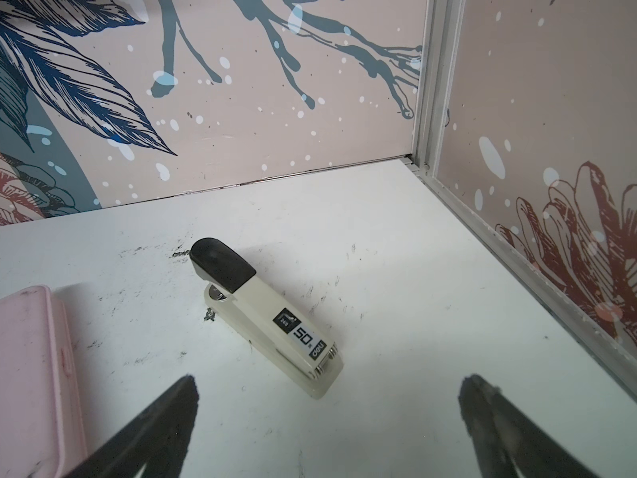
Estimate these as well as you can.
> How far are the pincers' tips from the pink case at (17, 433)? Reply in plain English.
20.2 centimetres in a straight line.
